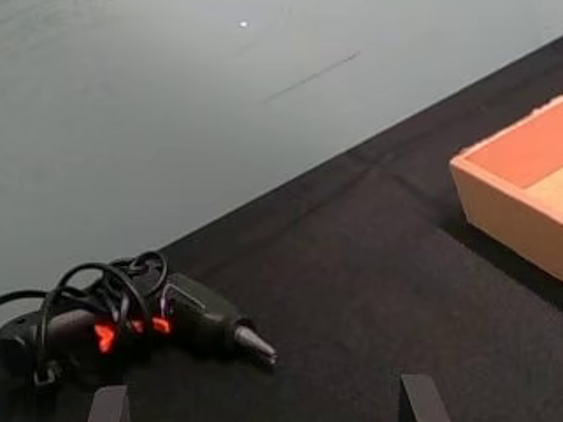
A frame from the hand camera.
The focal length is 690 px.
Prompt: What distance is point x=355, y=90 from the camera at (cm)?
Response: Maybe 78.5 centimeters.

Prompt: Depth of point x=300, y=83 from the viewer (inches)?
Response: Maybe 29.8 inches.

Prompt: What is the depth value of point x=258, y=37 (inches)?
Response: It's roughly 28.3 inches from the lens.

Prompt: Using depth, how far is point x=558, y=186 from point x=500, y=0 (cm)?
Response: About 50.4 centimeters, straight-line.

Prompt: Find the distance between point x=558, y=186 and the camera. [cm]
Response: Looks like 37.5 centimeters.

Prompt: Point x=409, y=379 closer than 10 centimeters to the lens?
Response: No

